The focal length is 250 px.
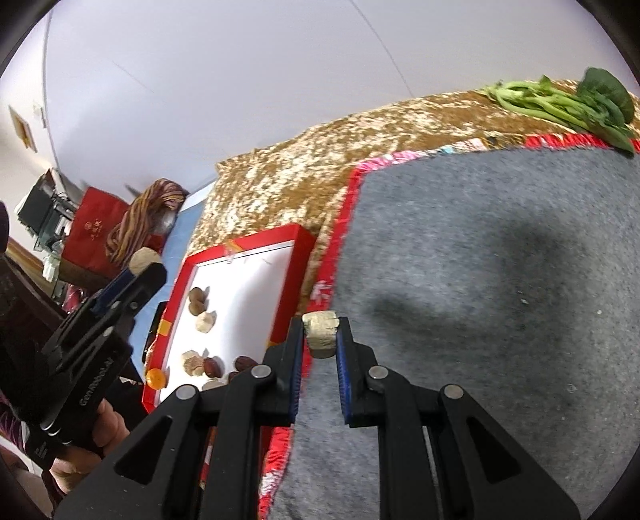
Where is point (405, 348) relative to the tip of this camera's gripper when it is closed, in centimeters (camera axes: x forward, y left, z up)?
(1.3, -5.4, -1.6)

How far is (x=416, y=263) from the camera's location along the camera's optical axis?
16.1 centimetres

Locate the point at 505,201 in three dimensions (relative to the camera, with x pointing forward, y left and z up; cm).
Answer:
(13.5, -13.5, 4.6)

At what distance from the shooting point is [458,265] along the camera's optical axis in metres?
0.14

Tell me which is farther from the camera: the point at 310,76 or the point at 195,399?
the point at 310,76

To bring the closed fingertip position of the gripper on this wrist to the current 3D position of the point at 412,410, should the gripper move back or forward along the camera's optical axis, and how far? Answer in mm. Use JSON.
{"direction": "back", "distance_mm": 72}

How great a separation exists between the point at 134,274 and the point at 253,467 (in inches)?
6.93

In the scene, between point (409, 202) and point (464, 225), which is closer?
point (464, 225)

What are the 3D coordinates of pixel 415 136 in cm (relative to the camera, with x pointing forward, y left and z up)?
(21.1, -9.8, 13.0)

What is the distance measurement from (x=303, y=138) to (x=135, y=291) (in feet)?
1.04

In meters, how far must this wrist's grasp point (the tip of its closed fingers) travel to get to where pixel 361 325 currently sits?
0.05

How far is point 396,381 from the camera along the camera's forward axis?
0.07 m

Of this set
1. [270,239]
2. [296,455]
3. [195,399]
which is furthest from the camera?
[270,239]

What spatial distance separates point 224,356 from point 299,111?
0.35 meters

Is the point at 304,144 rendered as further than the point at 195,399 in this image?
Yes

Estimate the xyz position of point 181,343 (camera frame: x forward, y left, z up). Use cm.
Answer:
(30.9, 20.1, -11.6)

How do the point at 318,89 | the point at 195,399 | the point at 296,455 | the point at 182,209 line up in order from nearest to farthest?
the point at 195,399
the point at 296,455
the point at 318,89
the point at 182,209

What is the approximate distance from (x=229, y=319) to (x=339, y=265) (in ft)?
0.49

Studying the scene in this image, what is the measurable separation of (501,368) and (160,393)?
1.400ft

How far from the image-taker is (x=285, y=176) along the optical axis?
1.075 ft

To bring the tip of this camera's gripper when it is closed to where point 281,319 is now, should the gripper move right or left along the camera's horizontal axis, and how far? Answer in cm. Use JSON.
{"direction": "left", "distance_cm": 2.9}

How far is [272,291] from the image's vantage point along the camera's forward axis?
24.1cm

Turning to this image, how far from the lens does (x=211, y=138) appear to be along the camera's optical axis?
16.68 inches

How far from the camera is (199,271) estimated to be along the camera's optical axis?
1.228 ft

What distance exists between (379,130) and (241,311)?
0.852 feet

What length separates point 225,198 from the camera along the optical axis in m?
0.42

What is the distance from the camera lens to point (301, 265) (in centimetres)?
21.3
